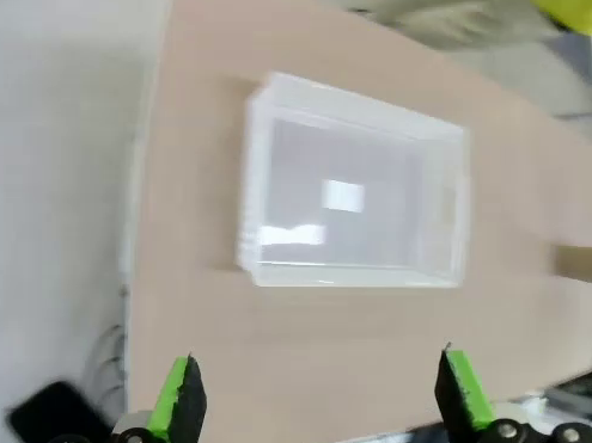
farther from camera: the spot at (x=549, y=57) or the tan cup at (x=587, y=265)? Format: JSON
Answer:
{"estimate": "spot at (x=549, y=57)"}
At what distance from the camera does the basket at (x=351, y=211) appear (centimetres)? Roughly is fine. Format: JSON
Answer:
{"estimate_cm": 55}
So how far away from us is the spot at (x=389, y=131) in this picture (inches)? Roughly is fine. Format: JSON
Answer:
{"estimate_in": 23}
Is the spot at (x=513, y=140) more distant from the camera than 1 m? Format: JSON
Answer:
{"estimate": false}
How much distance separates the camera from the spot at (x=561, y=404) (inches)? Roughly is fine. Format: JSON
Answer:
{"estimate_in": 77}
